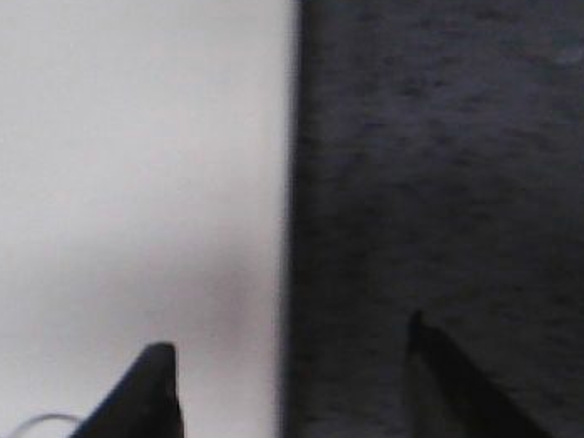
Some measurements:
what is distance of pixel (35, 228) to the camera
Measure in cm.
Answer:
The depth of pixel (35, 228) is 19.0 cm.
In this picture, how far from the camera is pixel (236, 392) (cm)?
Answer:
The distance between the lens and pixel (236, 392) is 18.8 cm.
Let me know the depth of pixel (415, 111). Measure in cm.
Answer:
The distance from the camera to pixel (415, 111) is 19.2 cm.
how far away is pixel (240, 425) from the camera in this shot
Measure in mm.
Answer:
Looking through the camera, pixel (240, 425) is about 188 mm away.
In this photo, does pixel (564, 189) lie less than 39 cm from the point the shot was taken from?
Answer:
yep
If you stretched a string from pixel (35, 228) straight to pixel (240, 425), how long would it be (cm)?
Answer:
distance from pixel (35, 228) to pixel (240, 425) is roughly 6.5 cm
